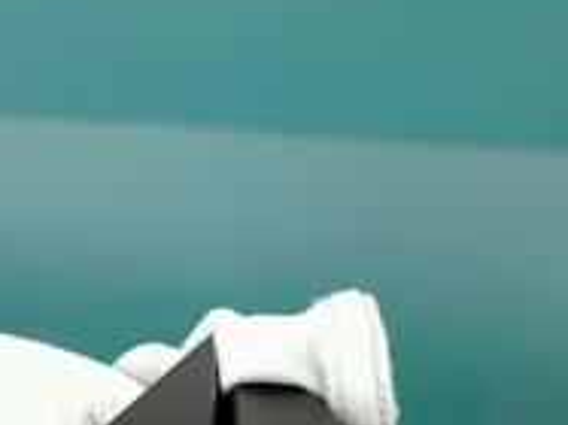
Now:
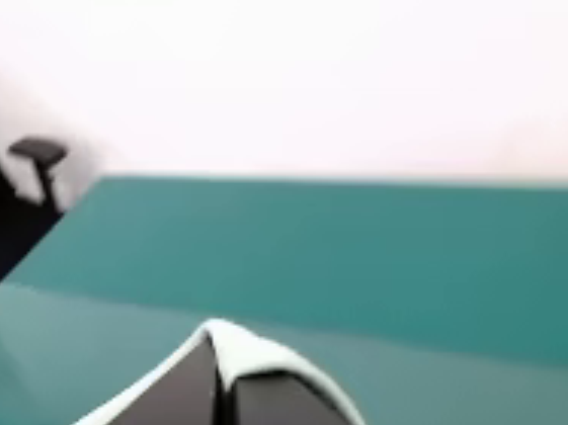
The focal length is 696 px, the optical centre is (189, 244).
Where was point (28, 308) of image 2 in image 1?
out of view
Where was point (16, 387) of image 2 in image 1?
out of view
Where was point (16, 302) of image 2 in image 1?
out of view
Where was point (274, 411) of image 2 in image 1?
on the gripper
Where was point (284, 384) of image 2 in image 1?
on the gripper
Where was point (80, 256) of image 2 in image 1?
out of view
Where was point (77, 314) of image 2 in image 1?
out of view
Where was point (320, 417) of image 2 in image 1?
on the gripper
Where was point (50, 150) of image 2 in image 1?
out of view
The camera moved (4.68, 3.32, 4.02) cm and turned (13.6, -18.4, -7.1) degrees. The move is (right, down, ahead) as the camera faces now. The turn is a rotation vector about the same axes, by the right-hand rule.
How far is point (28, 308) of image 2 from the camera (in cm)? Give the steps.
Match in image 1: out of view, so can't triangulate
Depth ≈ 102.9 cm
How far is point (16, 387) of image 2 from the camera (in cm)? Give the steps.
Match in image 1: out of view, so can't triangulate
Depth ≈ 88.6 cm
